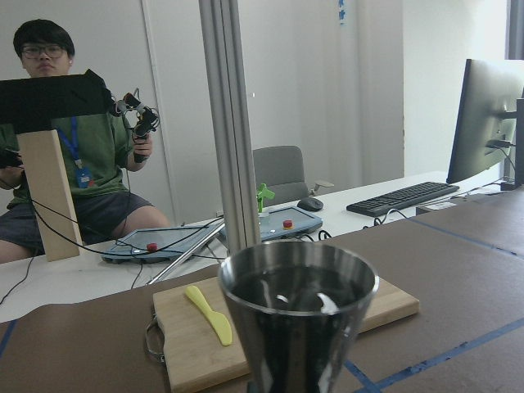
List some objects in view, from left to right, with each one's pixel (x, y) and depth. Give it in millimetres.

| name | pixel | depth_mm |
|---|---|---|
| wooden block | [40, 151] | 1118 |
| blue badge | [83, 175] | 1524 |
| wooden cutting board | [196, 359] | 443 |
| yellow plastic knife | [220, 323] | 502 |
| gray office chair | [281, 168] | 2480 |
| black computer mouse | [309, 204] | 1410 |
| wooden block | [390, 303] | 512 |
| black keyboard | [399, 199] | 1345 |
| computer monitor | [491, 90] | 1056 |

